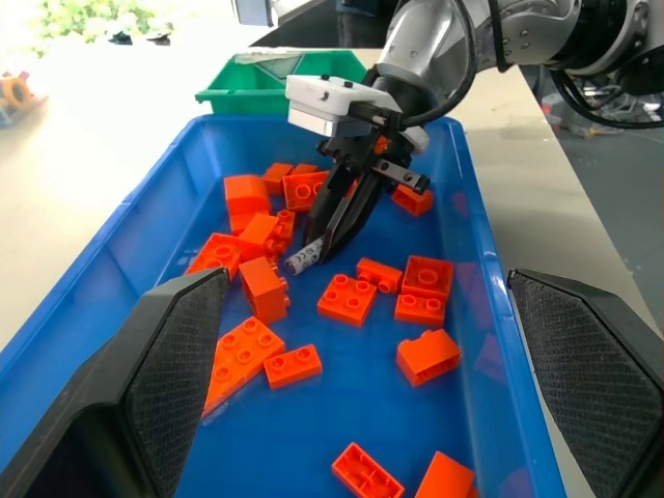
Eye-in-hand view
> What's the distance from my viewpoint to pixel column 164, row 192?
approx. 0.296 metres
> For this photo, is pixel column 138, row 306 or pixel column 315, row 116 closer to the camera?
pixel column 138, row 306
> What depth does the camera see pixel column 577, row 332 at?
approx. 0.074 metres
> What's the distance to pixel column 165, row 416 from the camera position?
approx. 0.066 metres
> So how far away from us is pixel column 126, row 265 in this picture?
approx. 0.251 metres
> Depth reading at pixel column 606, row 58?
approx. 0.280 metres
